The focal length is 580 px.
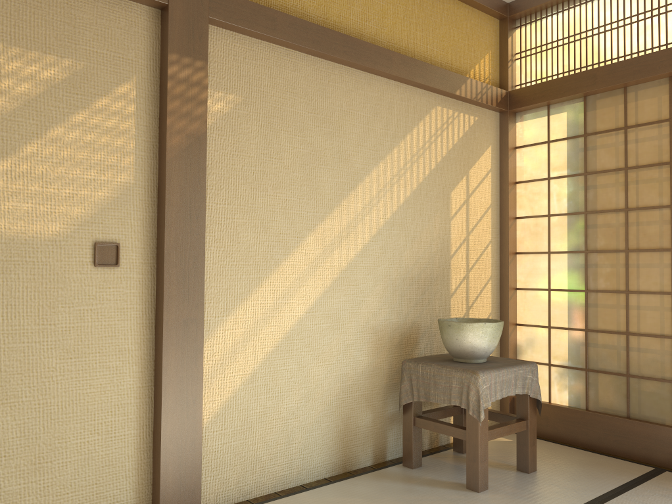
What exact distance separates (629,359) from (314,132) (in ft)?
7.56

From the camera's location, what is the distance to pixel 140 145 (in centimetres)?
248

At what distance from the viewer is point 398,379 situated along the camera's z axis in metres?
3.44

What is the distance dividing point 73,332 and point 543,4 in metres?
3.53

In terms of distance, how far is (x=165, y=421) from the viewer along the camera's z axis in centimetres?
245

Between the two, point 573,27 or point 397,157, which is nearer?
point 397,157

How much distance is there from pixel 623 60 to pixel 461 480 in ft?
8.55

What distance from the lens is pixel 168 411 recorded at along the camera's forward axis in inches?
96.7

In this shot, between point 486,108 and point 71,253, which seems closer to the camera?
point 71,253

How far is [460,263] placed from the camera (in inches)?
151

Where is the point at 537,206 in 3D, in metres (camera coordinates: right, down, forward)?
(1.38, -0.31, 4.00)

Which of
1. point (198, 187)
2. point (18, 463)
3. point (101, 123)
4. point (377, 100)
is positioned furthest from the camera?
point (377, 100)

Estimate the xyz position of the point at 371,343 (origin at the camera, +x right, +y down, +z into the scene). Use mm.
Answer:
(203, 523, 3310)

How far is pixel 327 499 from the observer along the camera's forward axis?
2.76 meters

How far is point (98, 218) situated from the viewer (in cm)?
237

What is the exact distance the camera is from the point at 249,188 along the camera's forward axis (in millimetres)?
2820

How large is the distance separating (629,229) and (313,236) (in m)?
1.94

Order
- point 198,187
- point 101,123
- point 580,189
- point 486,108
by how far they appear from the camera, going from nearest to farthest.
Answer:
point 101,123 < point 198,187 < point 580,189 < point 486,108

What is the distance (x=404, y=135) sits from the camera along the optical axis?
3.52 meters

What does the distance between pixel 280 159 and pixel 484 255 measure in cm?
175

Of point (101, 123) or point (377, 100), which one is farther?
point (377, 100)

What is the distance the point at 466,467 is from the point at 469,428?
7.9 inches

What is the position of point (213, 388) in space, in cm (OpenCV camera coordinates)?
(-56, 63, 267)
